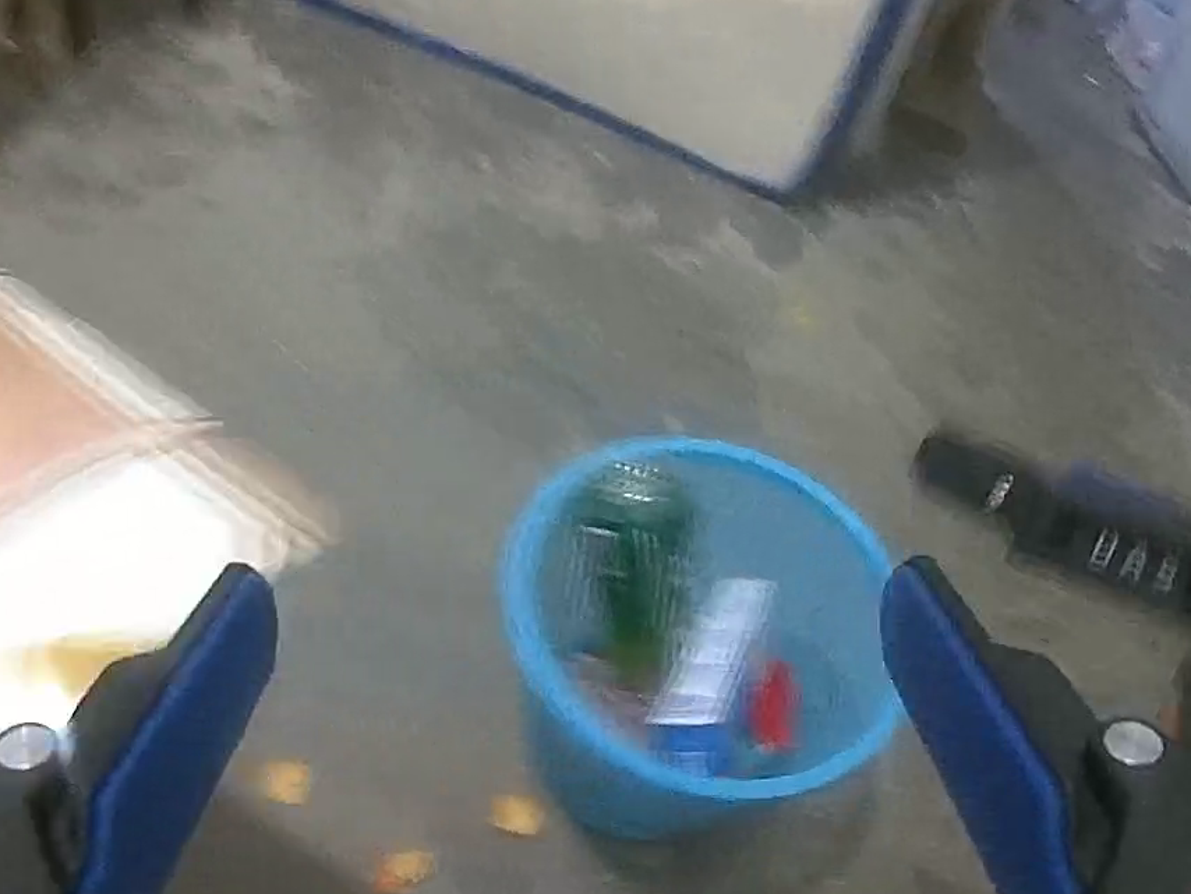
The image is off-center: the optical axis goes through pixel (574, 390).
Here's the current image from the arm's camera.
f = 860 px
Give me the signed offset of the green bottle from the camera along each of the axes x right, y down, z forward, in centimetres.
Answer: 2.7, 10.0, 50.4
